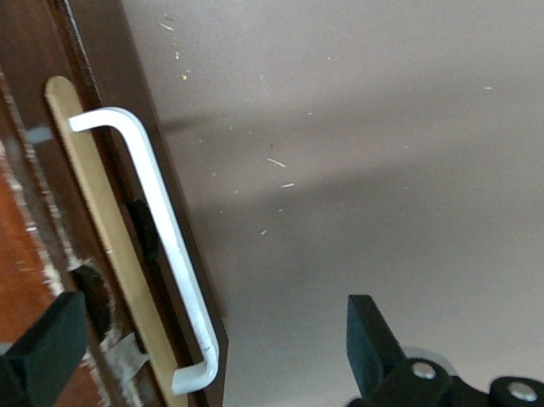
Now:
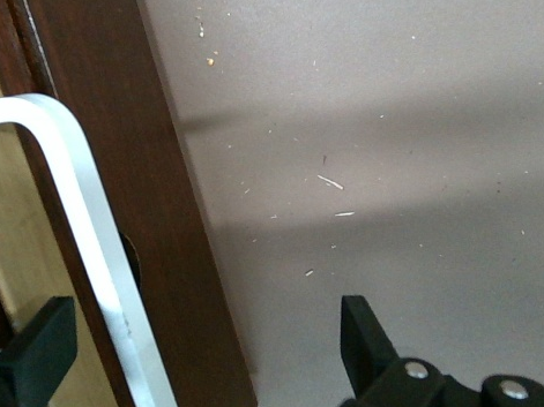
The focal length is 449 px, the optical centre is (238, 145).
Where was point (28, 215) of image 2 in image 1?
[104, 186]
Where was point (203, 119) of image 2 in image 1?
[180, 121]
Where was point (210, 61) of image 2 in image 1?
[184, 77]
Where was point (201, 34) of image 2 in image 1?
[176, 57]
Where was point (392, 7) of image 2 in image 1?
[313, 38]
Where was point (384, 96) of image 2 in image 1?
[311, 99]
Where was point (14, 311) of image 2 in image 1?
[108, 245]
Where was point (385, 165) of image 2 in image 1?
[314, 148]
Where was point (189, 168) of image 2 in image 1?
[169, 160]
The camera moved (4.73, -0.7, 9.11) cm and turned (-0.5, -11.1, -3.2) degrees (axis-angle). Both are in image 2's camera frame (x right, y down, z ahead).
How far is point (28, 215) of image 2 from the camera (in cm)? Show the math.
Same point in image 1: (104, 186)
Lens distortion: small
Without the rotation = (104, 186) rotated by (0.5, 11.1, 3.2) degrees = (193, 176)
Parallax in x = 193 - 28 = 165 px
Pixels from centre = 193 - 238 = -45 px
Depth = (focal length * move right - pixels from centre * move ahead) / parallax = (449 * 4.73 - (-45) * 9.11) / 165 = (2123.77 - (-409.95)) / 165 = 2533.72 / 165 = 15.4 cm
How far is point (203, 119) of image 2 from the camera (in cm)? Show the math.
Same point in image 1: (180, 121)
Lens distortion: small
Without the rotation = (180, 121) rotated by (0.5, 11.1, 3.2) degrees = (269, 116)
Parallax in x = 269 - 203 = 66 px
Pixels from centre = 269 - 238 = 31 px
Depth = (focal length * move right - pixels from centre * move ahead) / parallax = (449 * 4.73 - 31 * 9.11) / 66 = (2123.77 - 282.41) / 66 = 1841.36 / 66 = 27.9 cm
